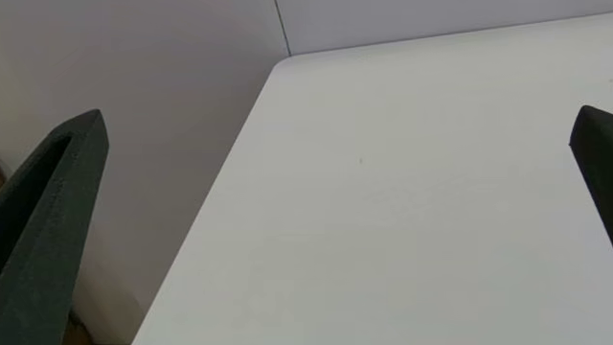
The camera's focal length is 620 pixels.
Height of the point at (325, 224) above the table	0.0 cm
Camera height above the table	30.9 cm
